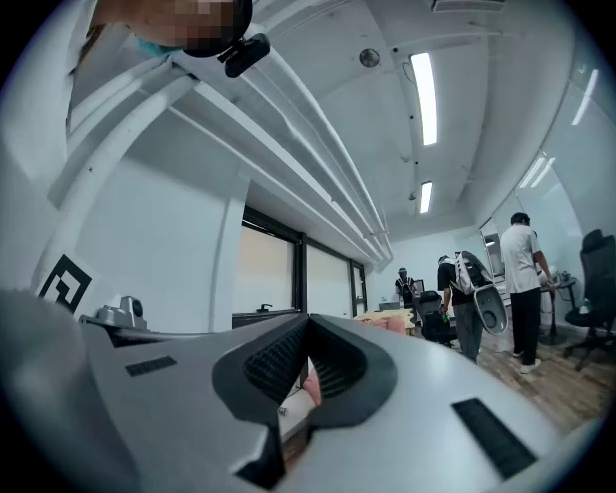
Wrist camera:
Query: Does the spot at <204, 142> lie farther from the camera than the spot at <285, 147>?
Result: nope
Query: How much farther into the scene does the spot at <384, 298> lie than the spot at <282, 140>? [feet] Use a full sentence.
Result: The front-to-back separation from the spot at <282, 140> back to the spot at <384, 298> is 9.2ft.
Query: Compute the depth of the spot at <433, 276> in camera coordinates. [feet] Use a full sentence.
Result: The camera is separated from the spot at <433, 276> by 10.6ft.
